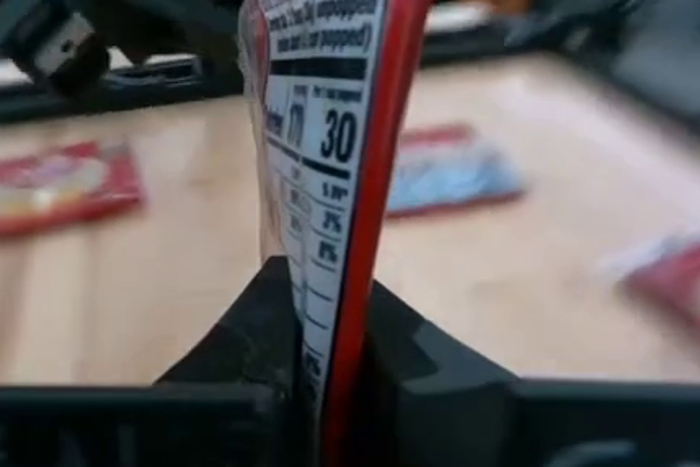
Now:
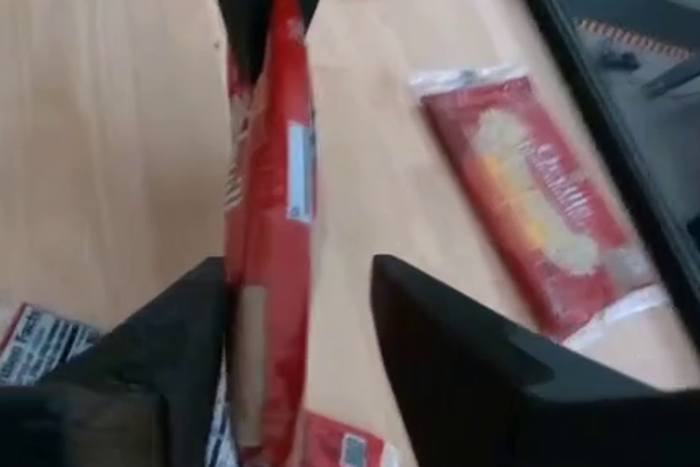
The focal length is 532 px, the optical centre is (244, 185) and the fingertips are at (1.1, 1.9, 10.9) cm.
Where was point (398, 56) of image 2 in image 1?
[578, 248]
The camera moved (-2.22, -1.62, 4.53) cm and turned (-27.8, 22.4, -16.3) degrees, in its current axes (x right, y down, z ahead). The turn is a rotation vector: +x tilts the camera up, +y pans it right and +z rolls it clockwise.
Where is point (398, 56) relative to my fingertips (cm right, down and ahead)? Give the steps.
Match in image 1: (578, 248)
Lens distortion: small
Without the rotation = (578, 248) rotated by (27.8, -22.4, 16.3) degrees = (348, 47)
Shift in x = 348 - 398 = -50 px
Pixels from centre = 348 - 244 = 104 px
Depth = (focal length · move right - pixels from centre · move ahead) / shift = (532 · (-2.22) - 104 · 4.53) / (-50) = (-1181.04 - 471.12) / (-50) = -1652.16 / (-50) = 33.0 cm
Right of the camera = (x - centre x) · depth / focal length = (398 - 244) · 33.0 / 532 = 9.6 cm
Down from the camera = (y - centre y) · depth / focal length = (56 - 185) · 33.0 / 532 = -8.0 cm
From the fingertips = (right, down, depth) - fingertips = (9.6, -8.0, 33.0) - (1.1, 1.9, 10.9) = (8.5, -9.9, 22.1) cm
Is that point where the fingertips would close? no
